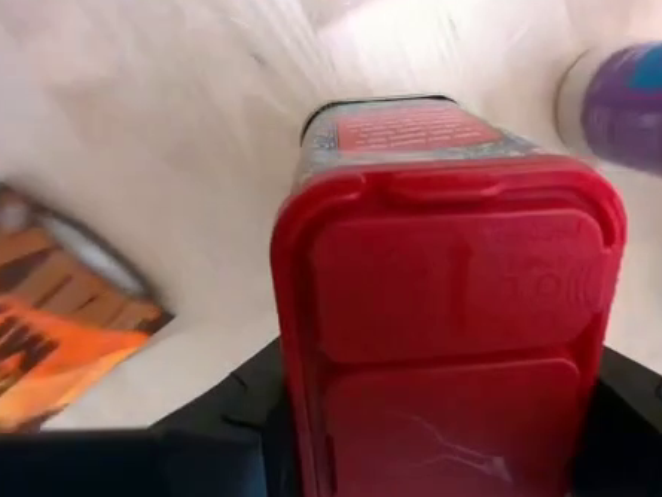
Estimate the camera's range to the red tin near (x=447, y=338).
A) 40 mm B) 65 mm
B
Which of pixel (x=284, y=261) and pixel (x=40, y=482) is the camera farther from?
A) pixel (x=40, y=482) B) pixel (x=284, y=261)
B
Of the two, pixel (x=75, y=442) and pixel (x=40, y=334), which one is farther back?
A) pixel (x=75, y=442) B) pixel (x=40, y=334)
B
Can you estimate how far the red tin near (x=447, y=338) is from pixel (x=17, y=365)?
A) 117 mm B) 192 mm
B
